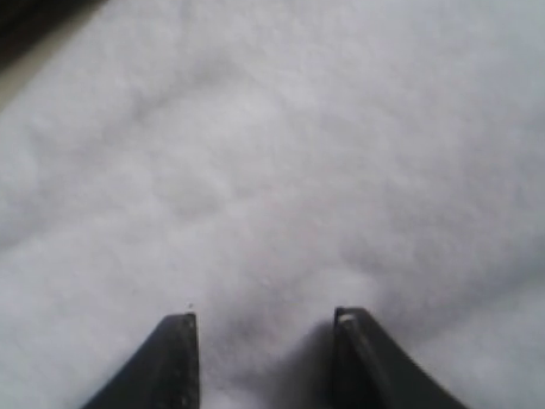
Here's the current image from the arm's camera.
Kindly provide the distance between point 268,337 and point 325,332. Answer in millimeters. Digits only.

11

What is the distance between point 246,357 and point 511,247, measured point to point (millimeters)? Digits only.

56

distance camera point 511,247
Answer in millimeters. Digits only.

116

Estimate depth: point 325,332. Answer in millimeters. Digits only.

117

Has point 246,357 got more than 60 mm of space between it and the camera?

Yes

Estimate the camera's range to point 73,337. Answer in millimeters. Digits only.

118

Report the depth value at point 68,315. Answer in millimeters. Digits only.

119

